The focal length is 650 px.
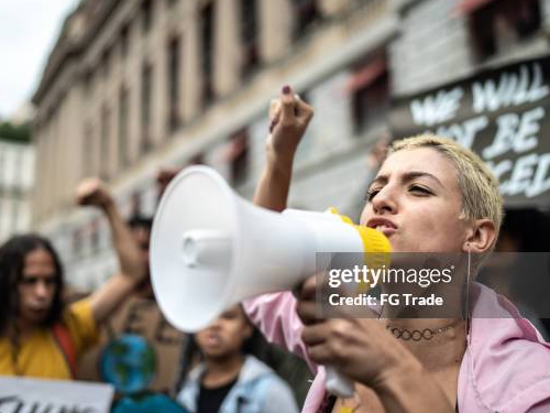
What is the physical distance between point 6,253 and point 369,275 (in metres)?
1.95

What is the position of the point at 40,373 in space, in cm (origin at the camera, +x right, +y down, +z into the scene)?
(-84, 60, 228)

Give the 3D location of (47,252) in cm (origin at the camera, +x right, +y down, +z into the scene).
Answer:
(-91, 18, 255)

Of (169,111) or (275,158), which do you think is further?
(169,111)

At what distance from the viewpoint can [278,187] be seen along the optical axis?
1522mm

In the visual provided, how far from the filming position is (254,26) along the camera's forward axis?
1530cm

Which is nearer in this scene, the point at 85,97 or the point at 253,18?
the point at 253,18

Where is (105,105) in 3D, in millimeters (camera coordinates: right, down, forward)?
(-6770, -4031, 25575)

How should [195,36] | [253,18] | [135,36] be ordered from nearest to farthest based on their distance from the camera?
[253,18]
[195,36]
[135,36]

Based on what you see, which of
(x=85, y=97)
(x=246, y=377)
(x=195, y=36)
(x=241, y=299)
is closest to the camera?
(x=241, y=299)

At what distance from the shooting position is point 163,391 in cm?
304

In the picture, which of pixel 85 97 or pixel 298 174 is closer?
pixel 298 174

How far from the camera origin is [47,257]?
2.53 metres

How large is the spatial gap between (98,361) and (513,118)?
6.74ft

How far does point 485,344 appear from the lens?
3.47ft

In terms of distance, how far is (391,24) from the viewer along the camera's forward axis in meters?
9.93

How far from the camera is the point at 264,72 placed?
45.6ft

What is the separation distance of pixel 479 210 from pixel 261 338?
1938 millimetres

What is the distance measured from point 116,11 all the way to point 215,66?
9880 mm

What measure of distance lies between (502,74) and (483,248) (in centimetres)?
150

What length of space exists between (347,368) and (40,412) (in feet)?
5.27

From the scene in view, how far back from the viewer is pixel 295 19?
1349 centimetres

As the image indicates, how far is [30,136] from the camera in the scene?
1439 inches
